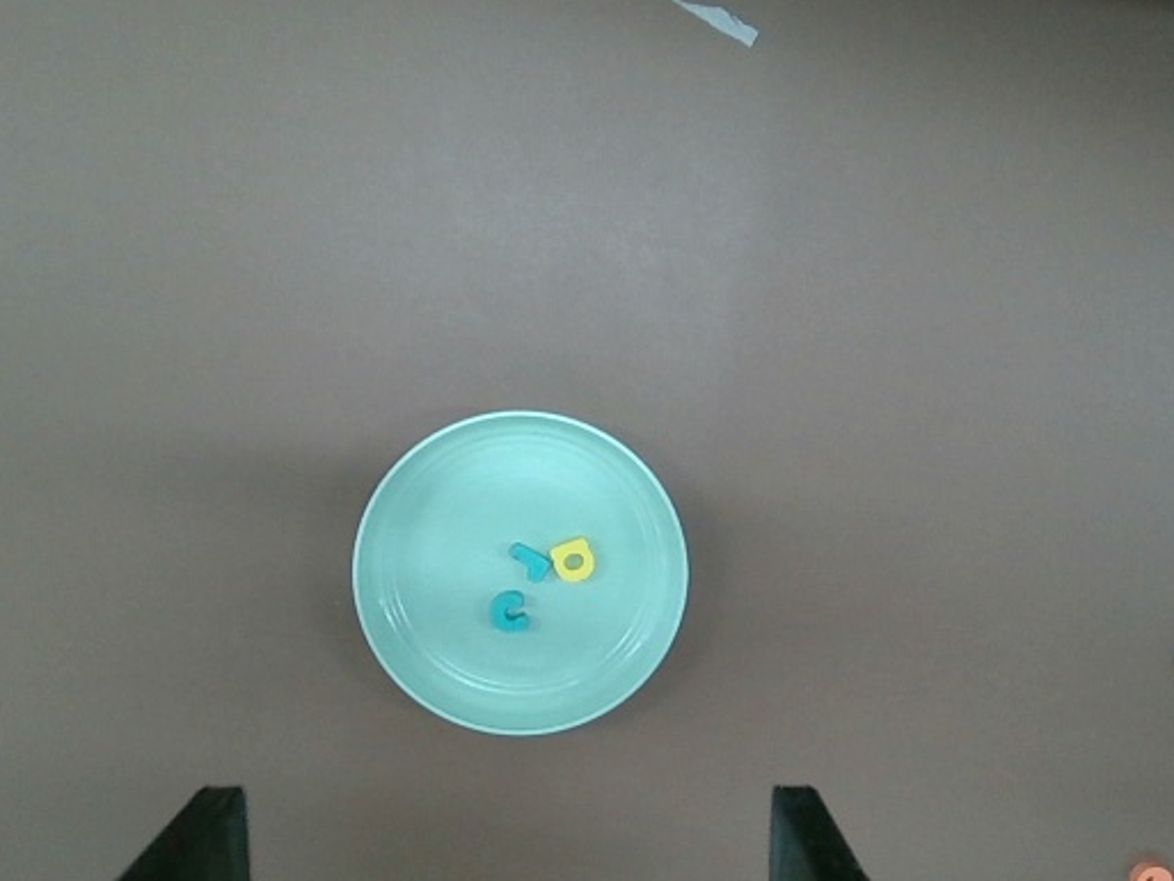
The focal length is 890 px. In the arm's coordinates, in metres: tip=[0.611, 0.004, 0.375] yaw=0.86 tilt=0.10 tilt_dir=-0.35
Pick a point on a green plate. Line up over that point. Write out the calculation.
Green plate: pixel (502, 481)
Where the gripper would land: (529, 464)
Offset right in the picture ≈ -0.016 m
Offset up in the picture ≈ -0.010 m
Picture right, in the arm's axes = (cos(yaw), sin(yaw)) = (cos(0.86), sin(0.86)) = (0.652, 0.758)
Picture up, in the arm's axes = (-sin(yaw), cos(yaw)) = (-0.758, 0.652)
Move = offset right × picture right + offset up × picture up = -0.016 × (0.652, 0.758) + (-0.010) × (-0.758, 0.652) = (-0.003, -0.019) m
Target = tip + move = (0.611, 0.004) + (-0.003, -0.019) = (0.608, -0.015) m
Distance to move = √((-0.003)² + (-0.019)²) = 0.019 m
Lined up already (within 0.02 m)? 0.019 < 0.02, so yes
